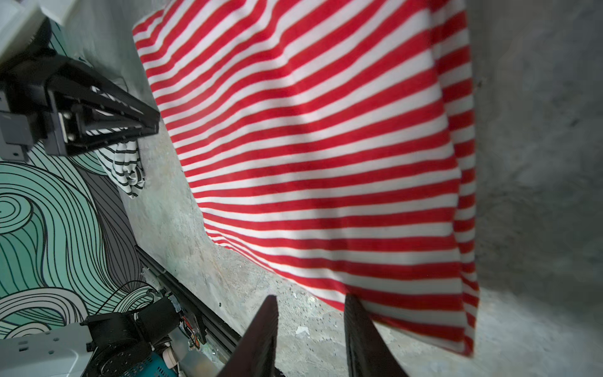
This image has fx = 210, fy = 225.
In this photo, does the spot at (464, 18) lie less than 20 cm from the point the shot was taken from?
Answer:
Yep
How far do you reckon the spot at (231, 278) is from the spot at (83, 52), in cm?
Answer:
49.6 cm
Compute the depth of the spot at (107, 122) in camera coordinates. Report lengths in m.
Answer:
0.229 m
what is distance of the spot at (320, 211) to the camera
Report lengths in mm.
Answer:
105 mm
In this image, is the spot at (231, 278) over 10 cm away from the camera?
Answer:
Yep
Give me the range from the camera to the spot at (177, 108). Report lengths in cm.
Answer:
16.2 cm
